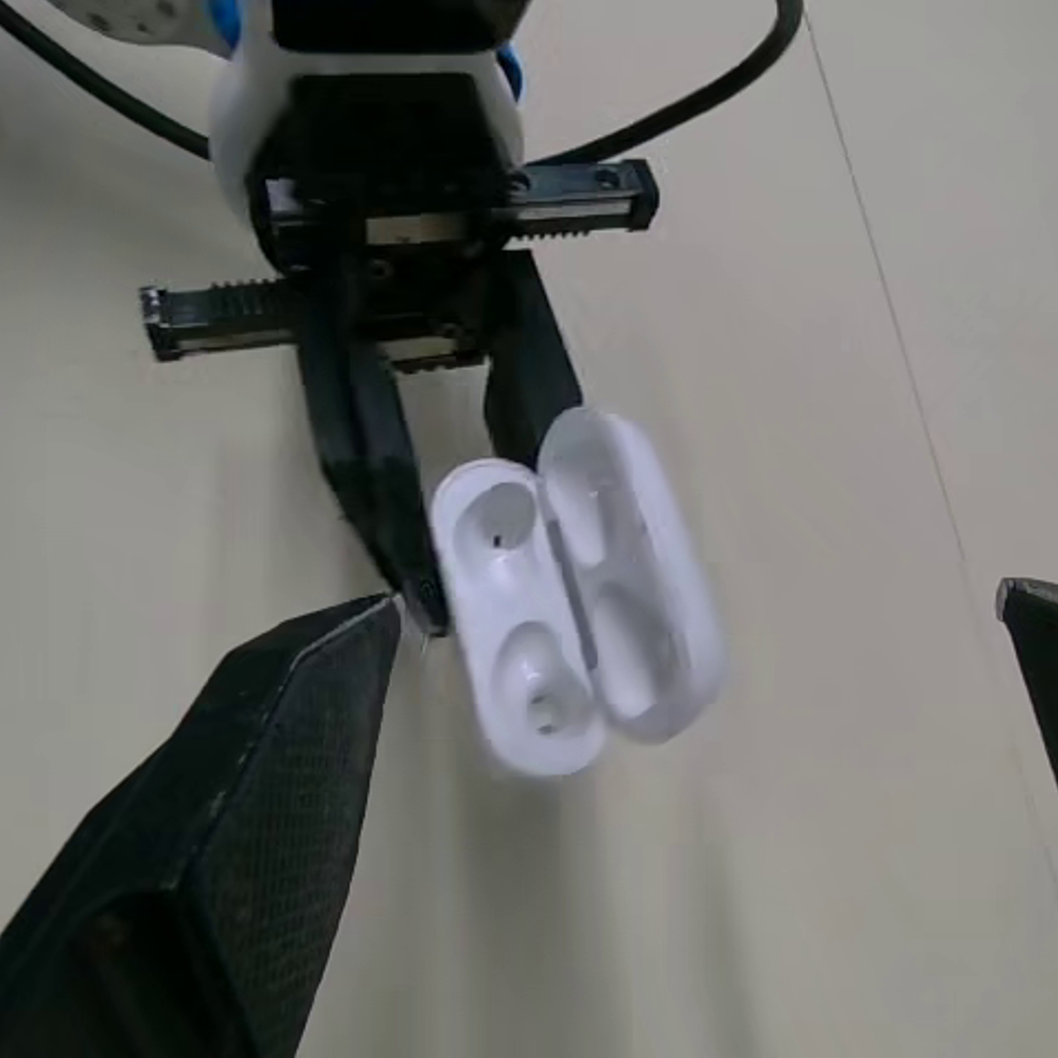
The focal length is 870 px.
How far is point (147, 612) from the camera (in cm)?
21.9
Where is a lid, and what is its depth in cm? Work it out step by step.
Location: (620, 481)
Opposite edges: (587, 407), (678, 734)
Apparent span = sqrt((678 - 587)**2 + (734 - 407)**2) = 339 px
Physical span ~ 5.4 cm
Distance from the camera = focal length * physical span / apparent span = 870 * 5.4 / 339 = 13.9 cm
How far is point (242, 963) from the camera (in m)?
0.061
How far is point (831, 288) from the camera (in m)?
0.388
